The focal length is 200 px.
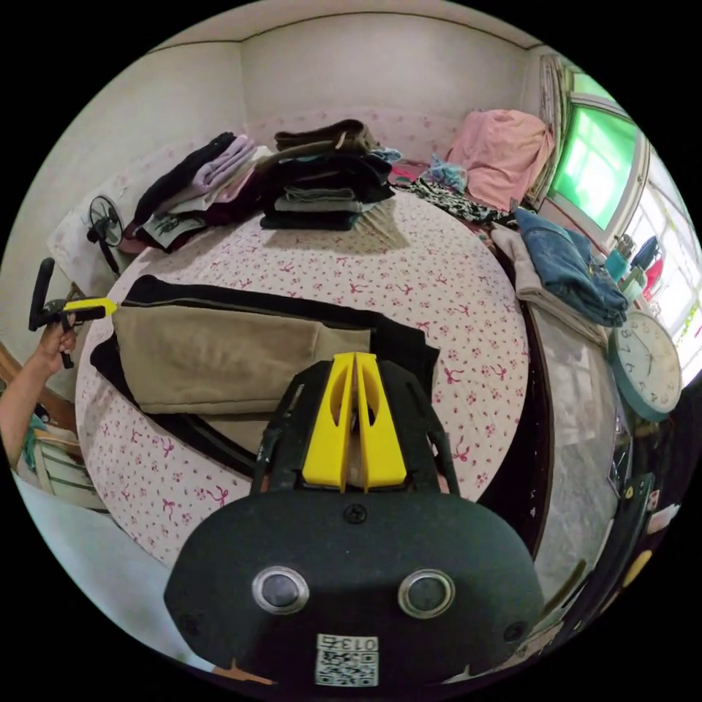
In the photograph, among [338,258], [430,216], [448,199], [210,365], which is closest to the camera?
[210,365]

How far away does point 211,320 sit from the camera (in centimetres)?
22.0

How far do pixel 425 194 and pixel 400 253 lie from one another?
0.680m

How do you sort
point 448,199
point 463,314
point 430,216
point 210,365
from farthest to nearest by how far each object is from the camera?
1. point 448,199
2. point 430,216
3. point 463,314
4. point 210,365

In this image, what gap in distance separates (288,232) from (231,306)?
276 millimetres

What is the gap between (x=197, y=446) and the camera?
0.185m

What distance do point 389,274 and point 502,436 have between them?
0.314 meters

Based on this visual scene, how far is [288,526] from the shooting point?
4.0 cm

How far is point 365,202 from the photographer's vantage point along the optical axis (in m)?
0.421

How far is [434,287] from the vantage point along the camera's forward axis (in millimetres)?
335

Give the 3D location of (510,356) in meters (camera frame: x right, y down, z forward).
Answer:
(0.253, 0.001, 0.269)

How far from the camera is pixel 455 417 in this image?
225 mm

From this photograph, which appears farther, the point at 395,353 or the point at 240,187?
the point at 240,187

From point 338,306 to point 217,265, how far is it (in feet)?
1.083

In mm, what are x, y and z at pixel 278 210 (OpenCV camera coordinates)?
(-178, -348, 401)

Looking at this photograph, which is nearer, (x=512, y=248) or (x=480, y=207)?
(x=512, y=248)

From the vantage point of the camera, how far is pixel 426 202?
564 mm

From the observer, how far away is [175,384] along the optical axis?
7.69 inches

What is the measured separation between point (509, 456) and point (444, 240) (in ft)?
1.562

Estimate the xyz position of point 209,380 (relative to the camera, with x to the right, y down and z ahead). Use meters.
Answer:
(-0.167, 0.029, 0.202)

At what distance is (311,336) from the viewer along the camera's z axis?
0.740 feet

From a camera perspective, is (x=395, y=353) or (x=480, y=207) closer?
(x=395, y=353)

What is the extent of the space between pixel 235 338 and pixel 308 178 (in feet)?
1.209
